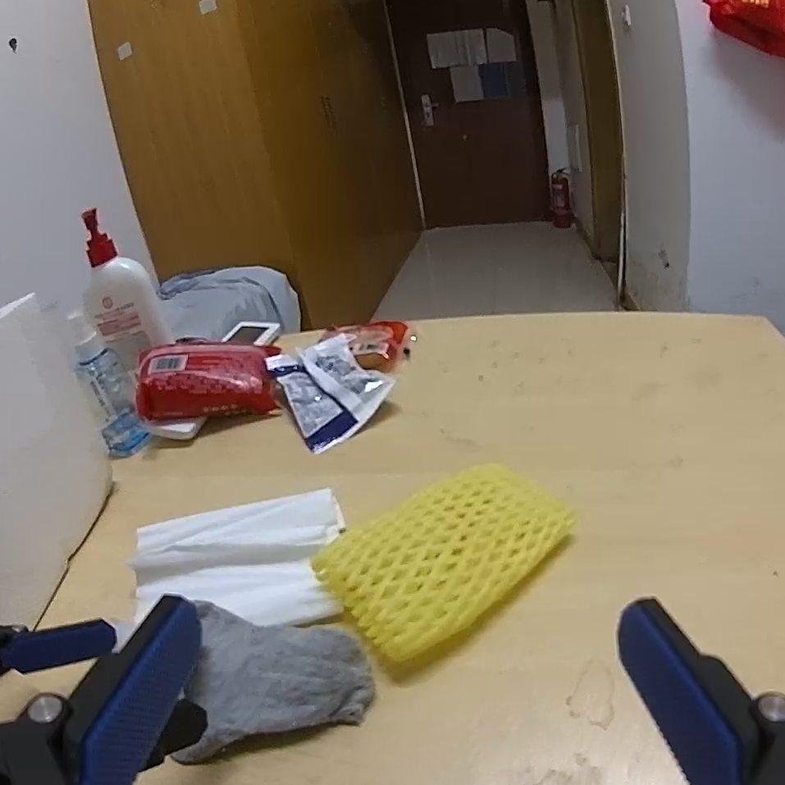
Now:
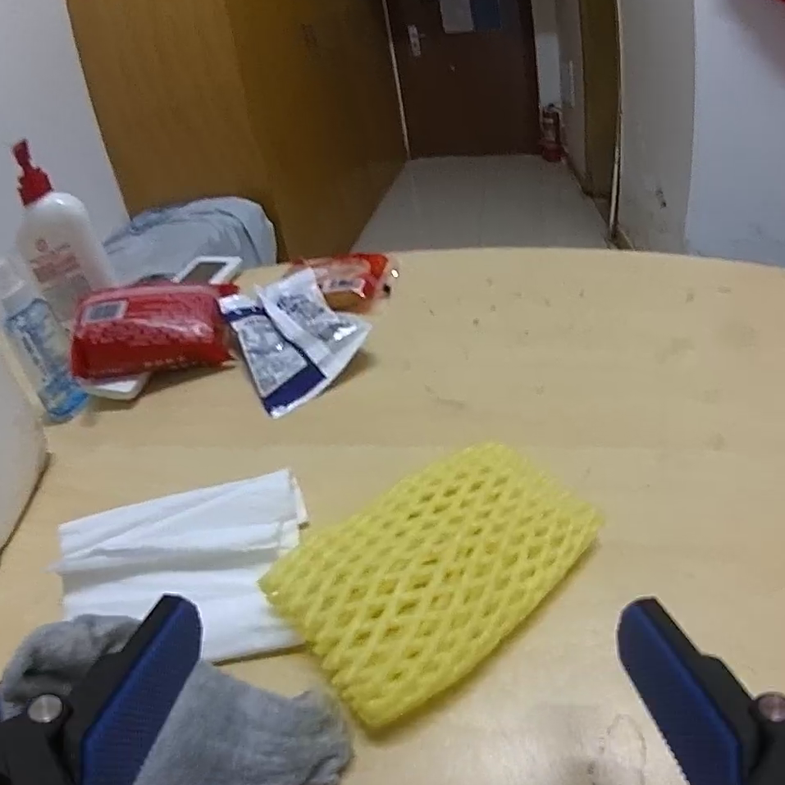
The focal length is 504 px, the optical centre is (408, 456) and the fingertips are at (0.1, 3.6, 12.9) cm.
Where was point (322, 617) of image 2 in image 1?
[360, 579]
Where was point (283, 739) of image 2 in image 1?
[323, 662]
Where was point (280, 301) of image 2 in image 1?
[318, 360]
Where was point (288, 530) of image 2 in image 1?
[331, 532]
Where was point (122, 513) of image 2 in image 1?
[194, 519]
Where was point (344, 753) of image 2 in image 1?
[369, 687]
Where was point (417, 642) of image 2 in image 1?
[429, 596]
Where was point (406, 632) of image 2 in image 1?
[421, 590]
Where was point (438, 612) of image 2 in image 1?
[445, 576]
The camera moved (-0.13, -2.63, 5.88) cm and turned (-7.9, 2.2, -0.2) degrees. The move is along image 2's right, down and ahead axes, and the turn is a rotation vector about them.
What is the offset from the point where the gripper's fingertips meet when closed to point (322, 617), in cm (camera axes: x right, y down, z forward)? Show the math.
Match in image 1: (360, 579)
Lens distortion: small
Corrected for the turn = (360, 579) rotated by (7.9, -2.2, 0.2) degrees = (341, 507)
Disparity in y = 507 - 617 = -110 px
Pixels from centre = 507 - 456 = 51 px
Depth = (focal length * move down - pixels from centre * move ahead) / disparity = (504 * (-2.63) - 51 * 5.88) / (-110) = (-1325.52 - 299.88) / (-110) = -1625.4 / (-110) = 14.8 cm
Right of the camera: about -2.6 cm
Down from the camera: about 4.9 cm
From the fingertips = (right, down, depth) - fingertips = (-2.6, 4.9, 14.8) - (0.1, 3.6, 12.9) = (-2.7, 1.3, 1.9) cm
Between the fingers? maybe
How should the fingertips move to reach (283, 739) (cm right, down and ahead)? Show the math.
Match in image 1: (323, 662)
Lens distortion: too large to triangulate
Estimated depth: about 12.0 cm
Right of the camera: about -3.4 cm
Down from the camera: about 7.8 cm
From the fingertips = (right, down, depth) - fingertips = (-3.4, 7.8, 12.0) - (0.1, 3.6, 12.9) = (-3.5, 4.2, -0.9) cm
Between the fingers? no
